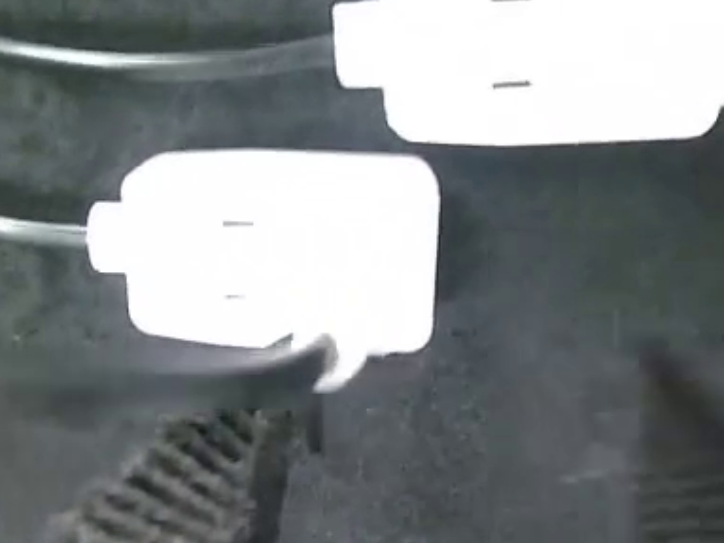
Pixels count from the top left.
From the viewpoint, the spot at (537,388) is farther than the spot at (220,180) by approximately 2.6 centimetres.
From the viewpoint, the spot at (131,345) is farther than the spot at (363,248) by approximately 2.3 centimetres.
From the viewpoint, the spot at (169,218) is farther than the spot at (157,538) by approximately 4.2 centimetres.
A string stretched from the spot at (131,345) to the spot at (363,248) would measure 5.0 centimetres.
